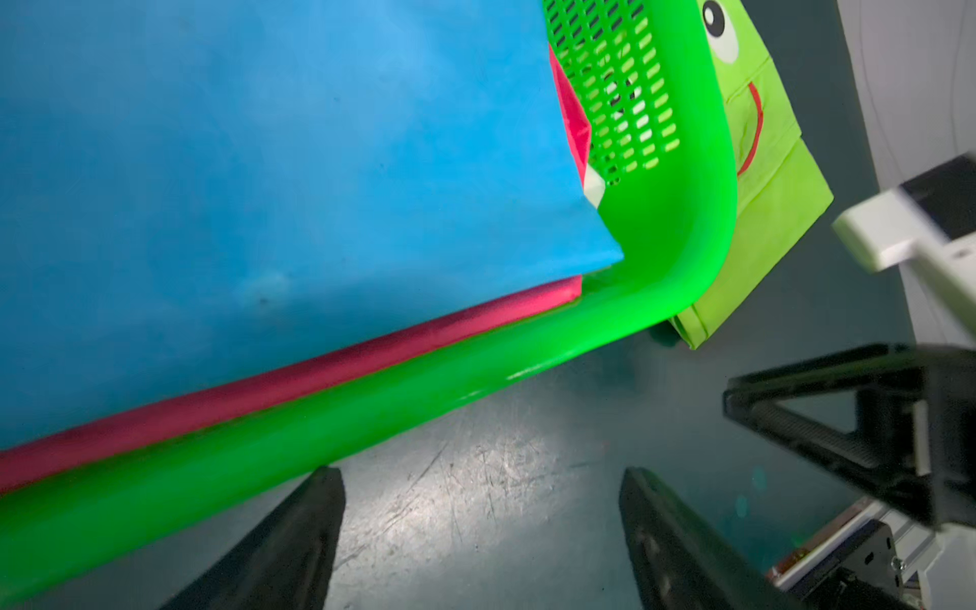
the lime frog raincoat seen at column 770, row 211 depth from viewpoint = 30.2 centimetres
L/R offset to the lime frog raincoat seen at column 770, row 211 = 25.4 centimetres right
